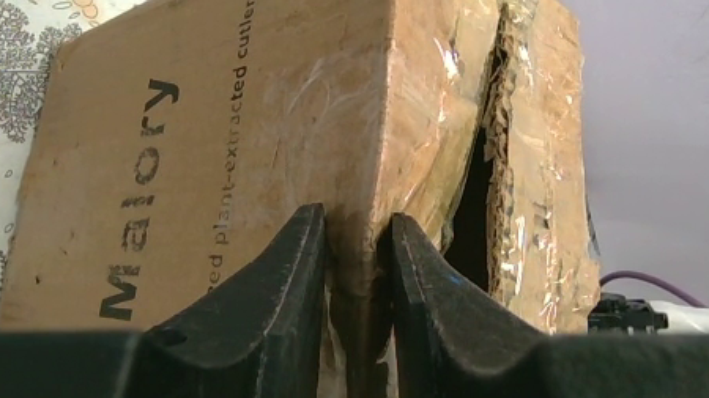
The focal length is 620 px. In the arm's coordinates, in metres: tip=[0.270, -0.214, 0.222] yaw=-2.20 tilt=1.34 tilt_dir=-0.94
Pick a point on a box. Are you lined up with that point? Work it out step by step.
Box: pixel (267, 98)
Going straight down, the gripper lands at: (130, 255)
Error right in the image ~ -0.007 m (measured in the arm's xy plane; from this camera angle, the point appears right of the landing spot)
Error up in the image ~ 0.037 m
Image right, in the arm's axes = (cos(yaw), sin(yaw)) = (cos(-2.20), sin(-2.20)) = (-0.589, -0.808)
Image up, in the arm's axes = (-sin(yaw), cos(yaw)) = (0.808, -0.589)
Move = error right * image right + error up * image up = -0.007 * (-0.589, -0.808) + 0.037 * (0.808, -0.589) = (0.034, -0.016) m
New position = tip + move = (0.270, -0.214) + (0.034, -0.016) = (0.304, -0.230) m
Length of the move = sqrt(0.034**2 + (-0.016)**2) = 0.038 m
Lined up (within 0.02 m)? 0.038 >= 0.02, so no
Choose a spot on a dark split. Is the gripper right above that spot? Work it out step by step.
Dark split: pixel (482, 161)
Going straight down, the gripper lands at: (130, 255)
Error right in the image ~ 0.046 m
Error up in the image ~ 0.025 m
Image right, in the arm's axes = (cos(yaw), sin(yaw)) = (cos(-2.20), sin(-2.20)) = (-0.589, -0.808)
Image up, in the arm's axes = (-sin(yaw), cos(yaw)) = (0.808, -0.589)
Move = error right * image right + error up * image up = 0.046 * (-0.589, -0.808) + 0.025 * (0.808, -0.589) = (-0.007, -0.052) m
New position = tip + move = (0.270, -0.214) + (-0.007, -0.052) = (0.263, -0.266) m
Length of the move = sqrt((-0.007)**2 + (-0.052)**2) = 0.052 m
Lined up (within 0.02 m)? 0.052 >= 0.02, so no
